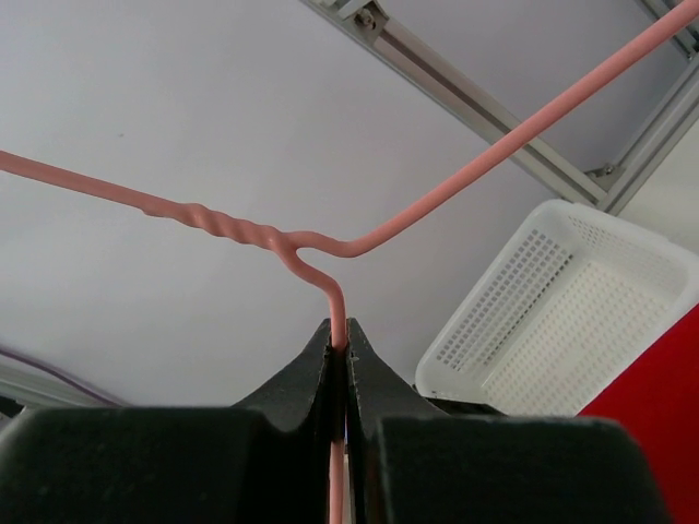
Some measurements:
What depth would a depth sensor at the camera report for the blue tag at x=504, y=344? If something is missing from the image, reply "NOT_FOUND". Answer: NOT_FOUND
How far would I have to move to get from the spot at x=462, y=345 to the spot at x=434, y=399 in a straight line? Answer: 0.094m
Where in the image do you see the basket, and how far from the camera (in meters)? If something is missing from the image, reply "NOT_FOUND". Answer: x=568, y=317, 0.608m
